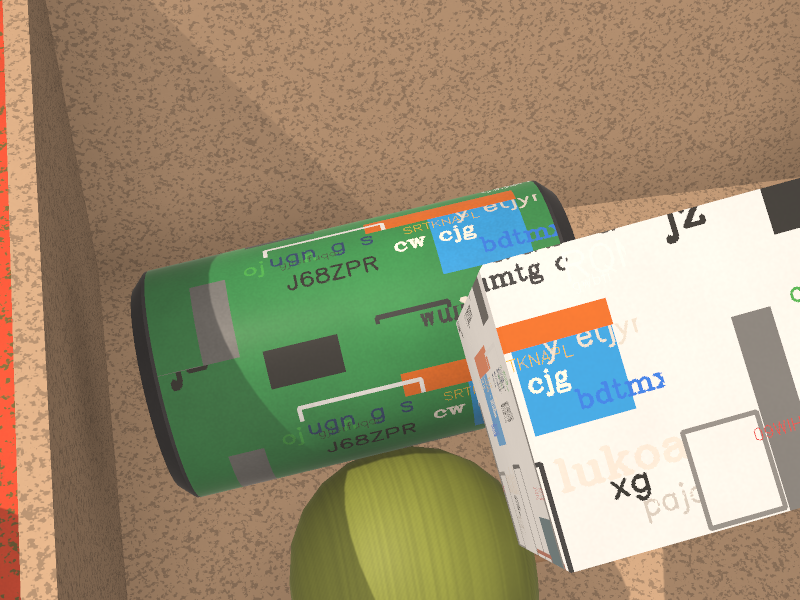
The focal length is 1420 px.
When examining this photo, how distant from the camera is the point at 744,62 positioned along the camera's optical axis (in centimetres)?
53.2

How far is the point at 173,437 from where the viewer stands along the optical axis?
0.375 meters

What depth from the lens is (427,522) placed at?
1.235 feet

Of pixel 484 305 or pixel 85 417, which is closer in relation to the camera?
pixel 484 305

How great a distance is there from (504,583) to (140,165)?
0.708 feet

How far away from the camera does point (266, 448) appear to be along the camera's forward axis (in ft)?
1.251

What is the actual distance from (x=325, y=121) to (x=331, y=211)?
0.148 ft

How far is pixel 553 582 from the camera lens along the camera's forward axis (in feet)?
1.481

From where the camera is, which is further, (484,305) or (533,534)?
(533,534)

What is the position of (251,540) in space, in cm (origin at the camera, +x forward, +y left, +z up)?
(46.0, 4.8, -7.8)

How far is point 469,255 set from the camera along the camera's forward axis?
37.9 centimetres

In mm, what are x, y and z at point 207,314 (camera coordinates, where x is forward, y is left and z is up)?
(377, 51, -4)

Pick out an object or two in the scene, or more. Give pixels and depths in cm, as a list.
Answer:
- can (325, 339): 37.4 cm

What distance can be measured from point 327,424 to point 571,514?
12.1 cm

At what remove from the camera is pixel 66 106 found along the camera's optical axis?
0.482 meters

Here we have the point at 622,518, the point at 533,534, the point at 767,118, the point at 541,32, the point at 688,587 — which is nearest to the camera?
the point at 622,518

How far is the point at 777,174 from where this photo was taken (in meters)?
0.581

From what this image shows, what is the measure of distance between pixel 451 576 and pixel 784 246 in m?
0.140
